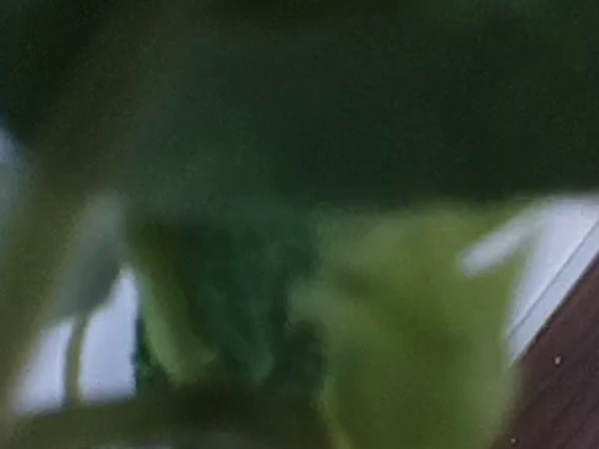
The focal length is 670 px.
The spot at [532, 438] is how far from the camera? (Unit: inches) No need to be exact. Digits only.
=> 17
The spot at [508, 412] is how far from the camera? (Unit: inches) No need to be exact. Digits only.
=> 18
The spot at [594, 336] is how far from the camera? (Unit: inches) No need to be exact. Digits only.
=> 18
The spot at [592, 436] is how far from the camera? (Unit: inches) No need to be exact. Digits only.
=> 16
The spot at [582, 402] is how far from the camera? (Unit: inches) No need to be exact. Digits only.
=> 17
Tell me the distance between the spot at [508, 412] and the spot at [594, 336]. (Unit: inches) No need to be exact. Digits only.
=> 3
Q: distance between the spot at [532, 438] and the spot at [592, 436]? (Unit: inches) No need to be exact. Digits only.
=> 2
